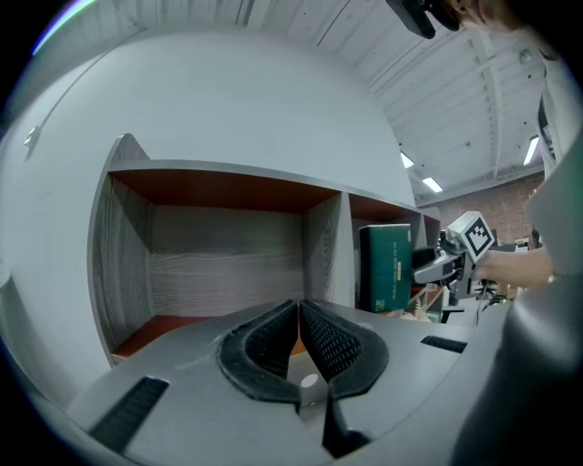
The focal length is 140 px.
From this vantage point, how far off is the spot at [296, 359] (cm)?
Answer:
around 12.9 cm
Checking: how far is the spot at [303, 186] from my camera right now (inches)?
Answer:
around 6.7 in
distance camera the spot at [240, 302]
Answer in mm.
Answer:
around 232 mm
